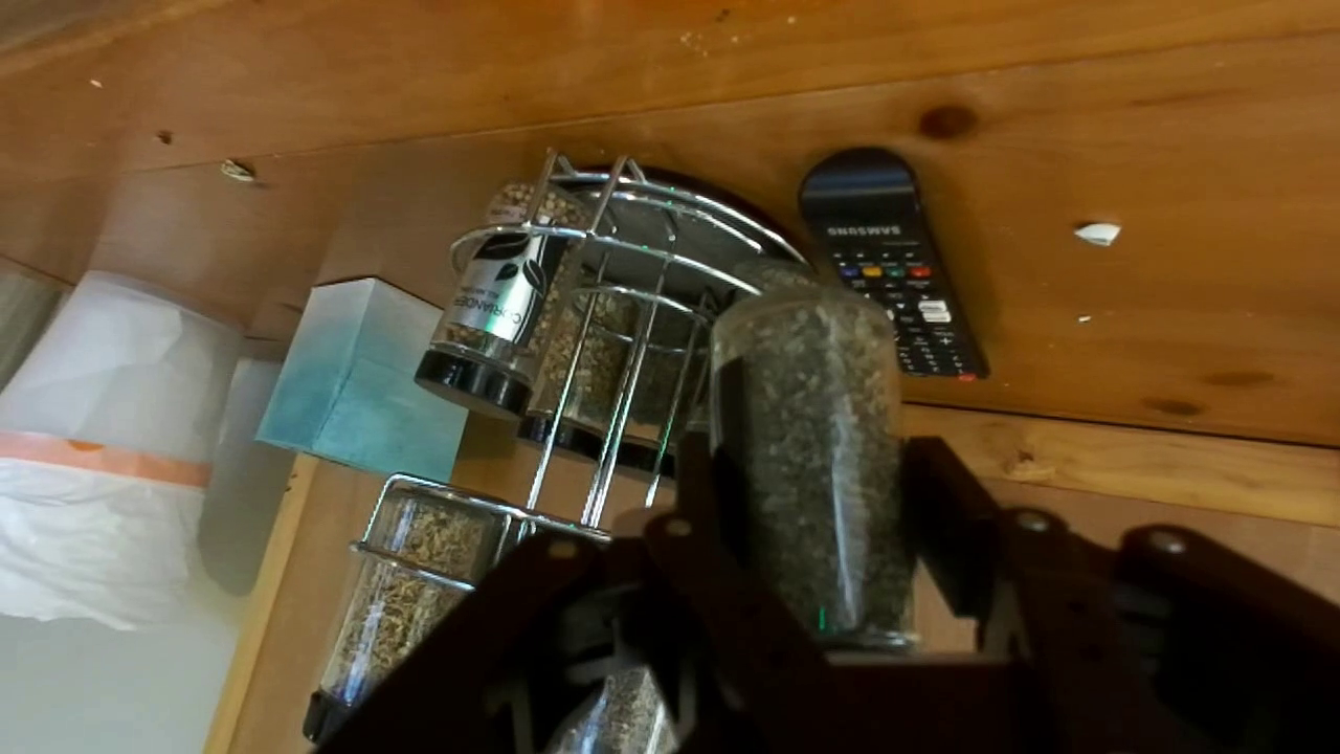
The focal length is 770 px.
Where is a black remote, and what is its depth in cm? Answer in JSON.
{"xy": [863, 213], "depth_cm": 26.0}
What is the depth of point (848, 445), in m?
0.154
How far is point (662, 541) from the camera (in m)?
0.120
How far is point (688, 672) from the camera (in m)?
0.103
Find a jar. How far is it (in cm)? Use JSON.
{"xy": [802, 338], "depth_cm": 16.1}
